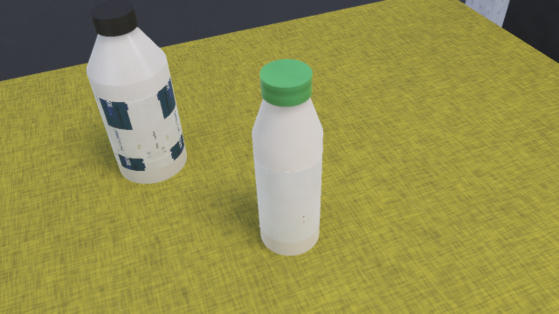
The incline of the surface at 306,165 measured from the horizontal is 90°.
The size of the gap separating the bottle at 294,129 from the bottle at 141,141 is 3.7 inches.
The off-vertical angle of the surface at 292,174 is 1°.
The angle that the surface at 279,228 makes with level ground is 90°.
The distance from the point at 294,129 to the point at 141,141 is 6.1 inches.
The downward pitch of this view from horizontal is 42°.
